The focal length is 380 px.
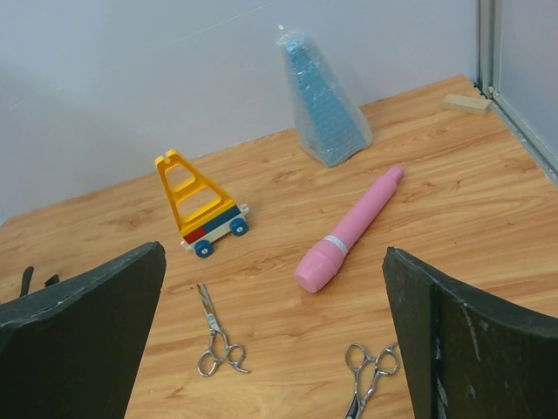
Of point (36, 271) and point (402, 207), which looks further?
point (36, 271)

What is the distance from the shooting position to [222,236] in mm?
615

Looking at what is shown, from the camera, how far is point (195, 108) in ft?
2.427

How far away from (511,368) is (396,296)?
0.219 ft

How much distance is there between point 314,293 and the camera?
1.569 feet

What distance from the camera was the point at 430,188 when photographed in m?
0.526

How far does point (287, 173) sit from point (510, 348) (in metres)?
0.613

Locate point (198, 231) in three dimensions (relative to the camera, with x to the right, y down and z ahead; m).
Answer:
(-0.124, 0.034, 0.582)

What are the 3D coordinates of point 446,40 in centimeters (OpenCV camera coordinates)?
(29.8, -29.9, 64.9)

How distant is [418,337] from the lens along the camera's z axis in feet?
0.361

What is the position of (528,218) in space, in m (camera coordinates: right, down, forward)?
(0.301, 0.011, 0.440)

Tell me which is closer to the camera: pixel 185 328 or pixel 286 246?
pixel 185 328

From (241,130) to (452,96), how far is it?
403mm

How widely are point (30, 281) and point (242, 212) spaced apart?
0.456 meters

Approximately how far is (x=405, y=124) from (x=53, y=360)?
0.650 m

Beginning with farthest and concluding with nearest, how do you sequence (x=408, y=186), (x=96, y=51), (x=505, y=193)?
(x=96, y=51) > (x=408, y=186) > (x=505, y=193)

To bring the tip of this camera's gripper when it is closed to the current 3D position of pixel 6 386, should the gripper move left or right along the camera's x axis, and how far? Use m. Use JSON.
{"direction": "left", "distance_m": 0.047}

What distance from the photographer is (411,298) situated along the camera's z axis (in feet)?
0.379

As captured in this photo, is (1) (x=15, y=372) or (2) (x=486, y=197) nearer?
(1) (x=15, y=372)

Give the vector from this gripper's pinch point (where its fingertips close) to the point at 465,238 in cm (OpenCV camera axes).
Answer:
(23.2, 1.9, 30.4)

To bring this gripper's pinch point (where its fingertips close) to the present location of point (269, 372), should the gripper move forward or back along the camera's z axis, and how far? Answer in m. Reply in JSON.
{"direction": "forward", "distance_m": 0.278}

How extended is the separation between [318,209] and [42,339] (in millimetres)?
514

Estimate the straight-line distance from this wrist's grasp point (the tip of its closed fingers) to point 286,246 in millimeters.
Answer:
403

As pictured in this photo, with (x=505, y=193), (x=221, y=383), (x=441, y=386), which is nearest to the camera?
(x=441, y=386)

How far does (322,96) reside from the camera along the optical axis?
57.4 centimetres

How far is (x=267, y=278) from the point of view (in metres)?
0.523

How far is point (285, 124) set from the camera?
30.12 inches
